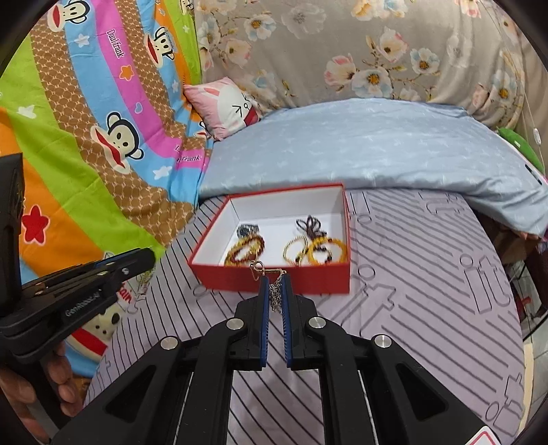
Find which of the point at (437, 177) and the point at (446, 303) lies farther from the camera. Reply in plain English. The point at (437, 177) is further.
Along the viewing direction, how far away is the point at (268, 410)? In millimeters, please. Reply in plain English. It's roughly 174 millimeters from the lens.
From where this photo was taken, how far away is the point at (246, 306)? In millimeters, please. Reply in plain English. Somewhere near 93 millimeters.
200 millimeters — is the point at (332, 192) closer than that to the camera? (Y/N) N
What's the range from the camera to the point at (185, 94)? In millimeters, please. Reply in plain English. 802 millimeters or so.
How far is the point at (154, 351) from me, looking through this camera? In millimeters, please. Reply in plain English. Its depth is about 58 millimeters.
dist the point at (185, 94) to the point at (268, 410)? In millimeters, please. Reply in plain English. It's about 1140 millimeters.
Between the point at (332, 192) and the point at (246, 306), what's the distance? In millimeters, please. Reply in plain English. Just about 317 millimeters.
